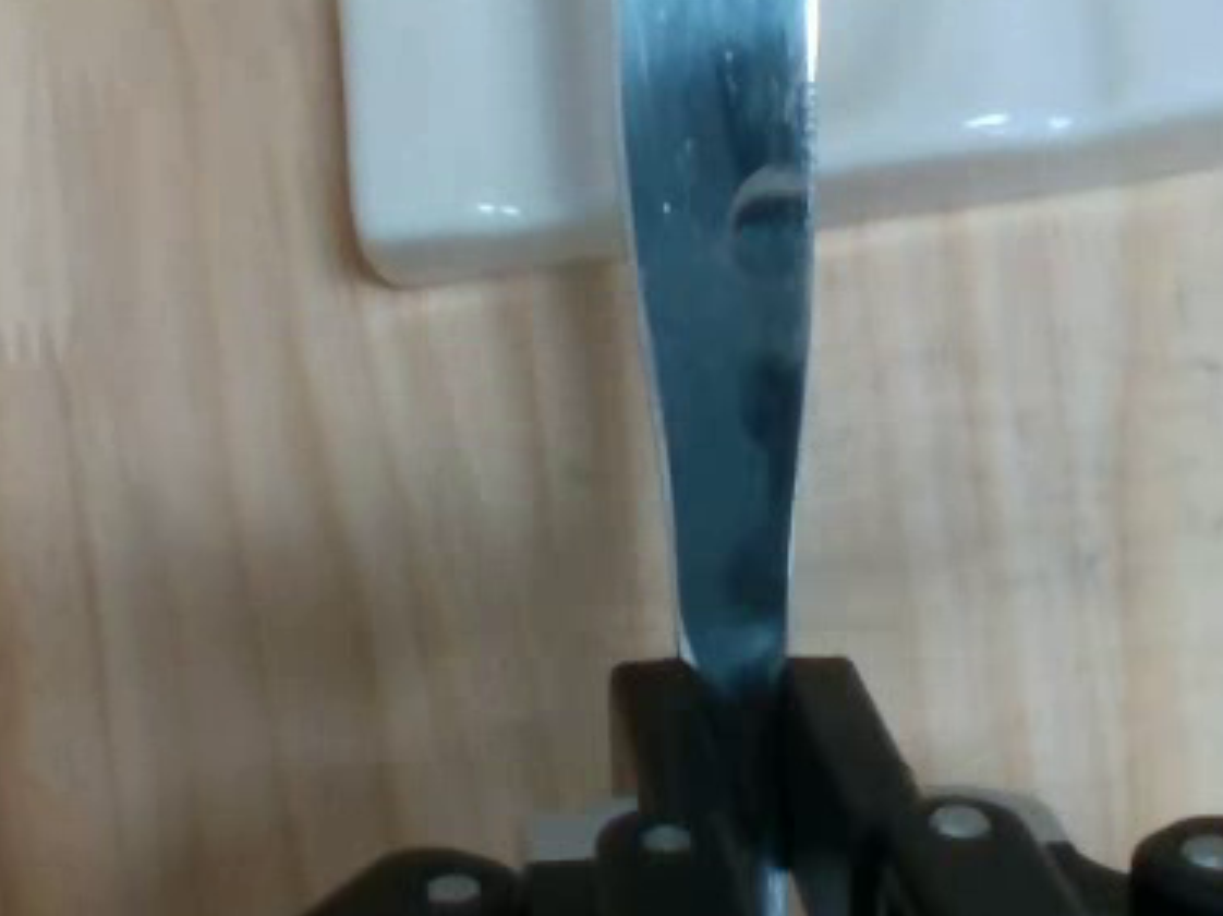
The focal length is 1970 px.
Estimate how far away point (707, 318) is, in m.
0.187
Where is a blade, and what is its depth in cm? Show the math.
Location: (724, 256)
Edges: (636, 242), (812, 242)
Size in the image = 812 - 636 = 176 px
Physical size ≈ 1.6 cm
Depth = focal length * physical size / size in the image = 1970 * 1.6 / 176 = 17.9 cm
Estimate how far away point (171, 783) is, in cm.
25.2
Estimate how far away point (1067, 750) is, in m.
0.229
